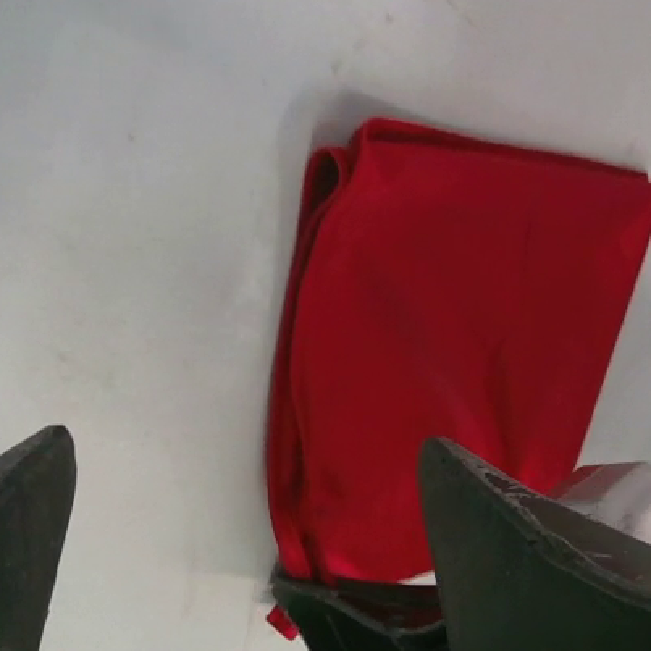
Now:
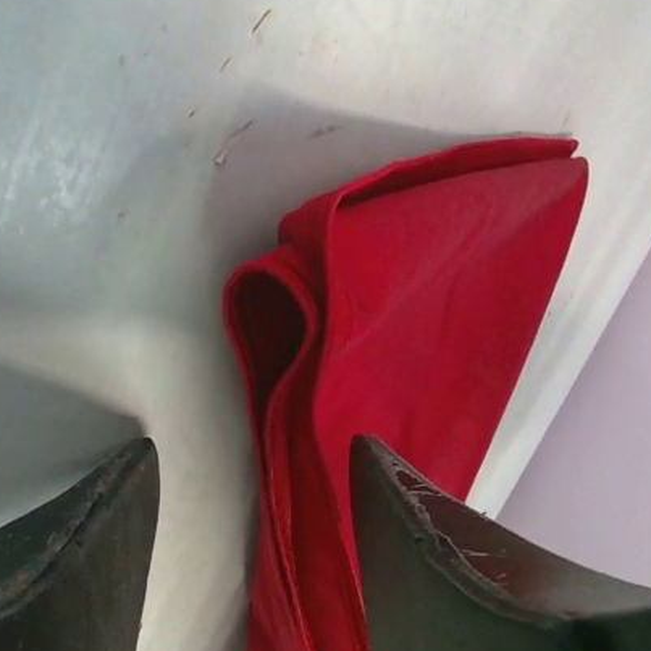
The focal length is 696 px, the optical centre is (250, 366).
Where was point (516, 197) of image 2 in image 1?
[560, 191]
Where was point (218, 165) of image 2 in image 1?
[317, 135]
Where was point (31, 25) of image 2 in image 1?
[225, 59]
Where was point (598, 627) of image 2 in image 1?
on the gripper
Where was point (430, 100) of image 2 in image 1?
[470, 116]
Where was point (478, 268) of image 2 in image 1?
[534, 243]
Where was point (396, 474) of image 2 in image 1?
on the gripper
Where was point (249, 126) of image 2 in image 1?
[334, 116]
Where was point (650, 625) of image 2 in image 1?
on the gripper
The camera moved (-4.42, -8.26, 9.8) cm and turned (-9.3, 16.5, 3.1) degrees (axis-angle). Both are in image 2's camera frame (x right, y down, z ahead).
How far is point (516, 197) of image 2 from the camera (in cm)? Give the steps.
Match in image 1: (560, 191)
Lens distortion: small
Without the rotation = (560, 191) rotated by (9.3, -16.5, -3.1) degrees = (339, 73)
Disparity in x = 339 − 516 = -177 px
Pixels from centre = 339 − 250 = 89 px
Depth = (focal length × move right − pixels from centre × move ahead) ÷ disparity = (696 × (-4.42) − 89 × 9.8) ÷ (-177) = (-3076.32 − 872.2) ÷ (-177) = -3948.52 ÷ (-177) = 22.3 cm
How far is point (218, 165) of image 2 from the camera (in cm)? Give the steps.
Match in image 1: (317, 135)
Lens distortion: small
Without the rotation = (317, 135) rotated by (9.3, -16.5, -3.1) degrees = (95, -3)
Disparity in y = -3 − 165 = -168 px
Pixels from centre = -3 − 366 = -369 px
Depth = (focal length × move down − pixels from centre × move ahead) ÷ disparity = (696 × (-8.26) − (-369) × 9.8) ÷ (-168) = (-5748.96 − (-3616.2)) ÷ (-168) = -2132.76 ÷ (-168) = 12.7 cm
